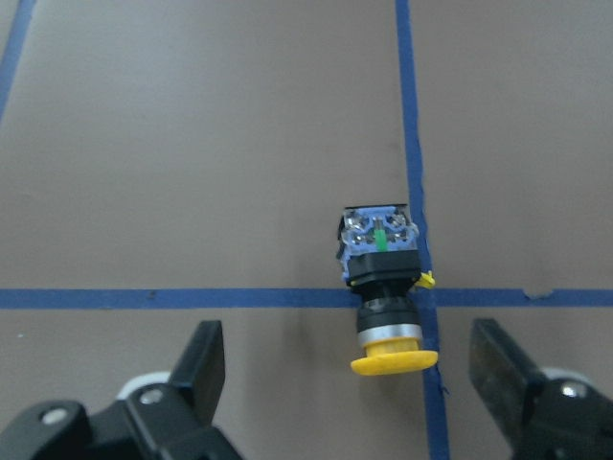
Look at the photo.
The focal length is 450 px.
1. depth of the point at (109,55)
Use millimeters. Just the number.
267
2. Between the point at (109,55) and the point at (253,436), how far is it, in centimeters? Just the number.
22.9
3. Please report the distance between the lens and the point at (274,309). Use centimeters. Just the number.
22.3
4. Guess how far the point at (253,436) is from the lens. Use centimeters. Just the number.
20.2
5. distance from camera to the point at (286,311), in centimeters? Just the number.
22.3
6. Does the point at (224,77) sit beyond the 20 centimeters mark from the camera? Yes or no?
Yes
